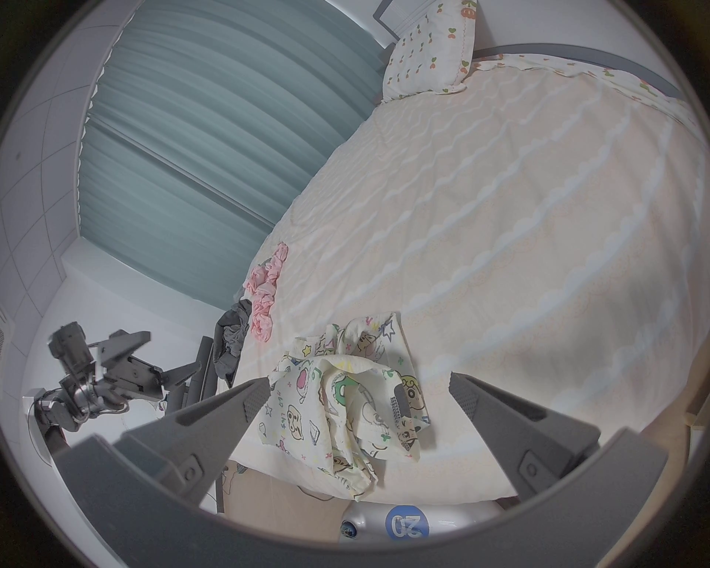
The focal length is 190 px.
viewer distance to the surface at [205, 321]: 209.1 cm
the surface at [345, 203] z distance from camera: 51.5 cm
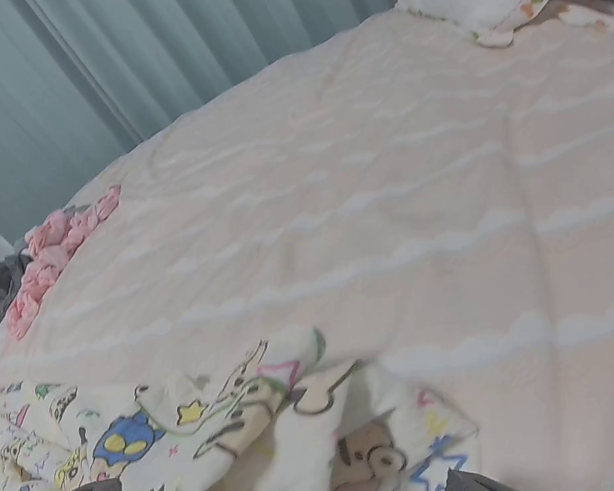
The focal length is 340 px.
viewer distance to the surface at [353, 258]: 24.1 cm
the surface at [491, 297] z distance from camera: 17.0 cm
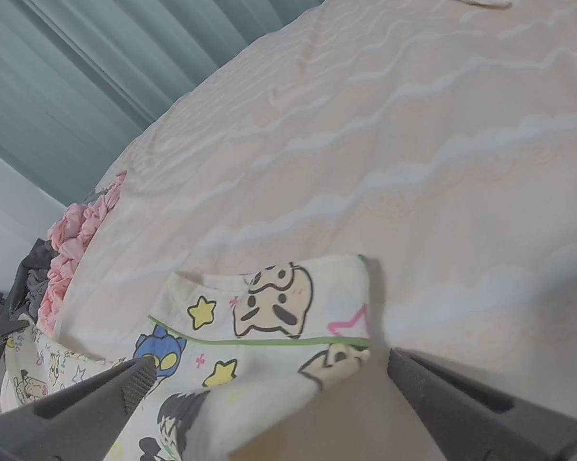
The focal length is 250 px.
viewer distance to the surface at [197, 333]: 14.5 cm
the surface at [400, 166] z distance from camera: 13.7 cm
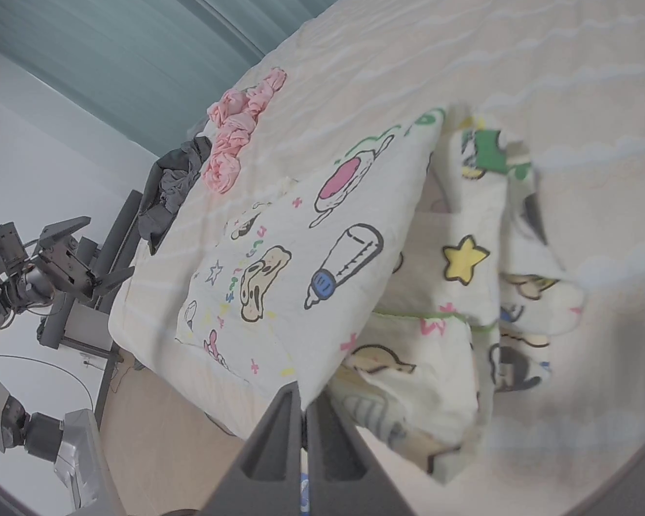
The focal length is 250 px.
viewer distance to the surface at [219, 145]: 51.6 cm
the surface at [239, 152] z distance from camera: 52.6 cm
